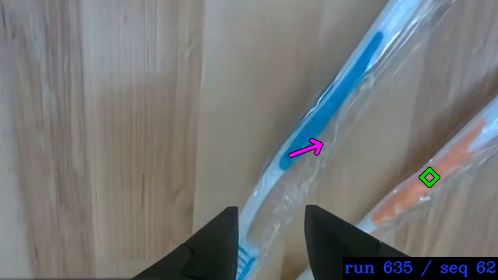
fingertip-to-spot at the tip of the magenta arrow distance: 37 mm
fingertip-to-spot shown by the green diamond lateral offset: Right by 71 mm
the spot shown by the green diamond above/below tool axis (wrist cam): Up by 6 mm
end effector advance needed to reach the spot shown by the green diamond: 25 mm
